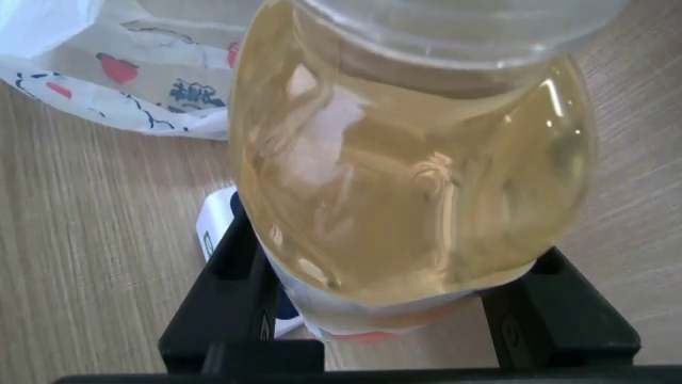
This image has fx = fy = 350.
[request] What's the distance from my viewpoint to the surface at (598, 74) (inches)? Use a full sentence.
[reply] From the lens, the surface at (598, 74) is about 12.1 in away.
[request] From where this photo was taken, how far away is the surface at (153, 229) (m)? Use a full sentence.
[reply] From the lens, the surface at (153, 229) is about 0.239 m away.
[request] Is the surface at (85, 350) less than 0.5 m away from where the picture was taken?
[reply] yes
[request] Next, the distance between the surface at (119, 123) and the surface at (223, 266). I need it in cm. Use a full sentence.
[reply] As the crow flies, the surface at (119, 123) to the surface at (223, 266) is 19.7 cm.
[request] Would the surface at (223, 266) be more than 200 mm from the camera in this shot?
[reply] no
